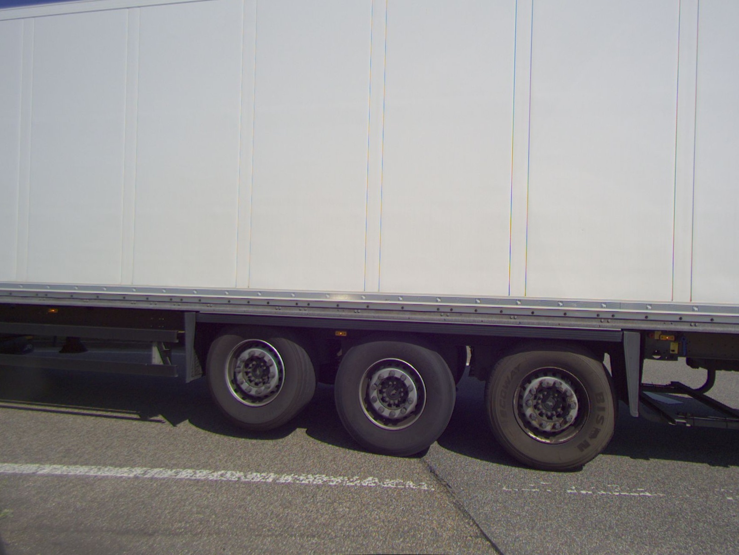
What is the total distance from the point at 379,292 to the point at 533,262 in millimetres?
1358

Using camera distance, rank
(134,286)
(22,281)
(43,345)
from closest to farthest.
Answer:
(134,286), (22,281), (43,345)

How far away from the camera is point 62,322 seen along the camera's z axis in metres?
5.43

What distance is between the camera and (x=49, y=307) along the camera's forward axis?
5.34 m

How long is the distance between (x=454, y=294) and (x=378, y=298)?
2.15 feet

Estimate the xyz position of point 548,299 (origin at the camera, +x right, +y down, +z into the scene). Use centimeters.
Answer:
(140, 16, 347)

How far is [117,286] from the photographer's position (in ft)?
15.2

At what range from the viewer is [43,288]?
15.9ft

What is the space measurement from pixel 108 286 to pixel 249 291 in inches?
60.4

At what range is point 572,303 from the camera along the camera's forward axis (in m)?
3.43

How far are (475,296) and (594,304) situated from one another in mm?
897

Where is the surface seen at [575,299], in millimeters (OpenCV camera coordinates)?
(1610, 162, 3440)

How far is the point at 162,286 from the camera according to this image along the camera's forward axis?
4467 millimetres

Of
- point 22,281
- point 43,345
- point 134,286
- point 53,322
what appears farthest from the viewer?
point 43,345

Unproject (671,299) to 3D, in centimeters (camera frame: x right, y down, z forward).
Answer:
(247, 17, 355)

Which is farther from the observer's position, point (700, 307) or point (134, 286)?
point (134, 286)

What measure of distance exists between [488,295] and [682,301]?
1462 millimetres

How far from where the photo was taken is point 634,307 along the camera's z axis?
335 cm

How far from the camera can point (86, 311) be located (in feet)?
17.1

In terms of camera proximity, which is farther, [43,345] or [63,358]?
[63,358]

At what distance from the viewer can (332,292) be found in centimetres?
395

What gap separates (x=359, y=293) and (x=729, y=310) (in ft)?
9.30

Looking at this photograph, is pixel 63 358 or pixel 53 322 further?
pixel 63 358
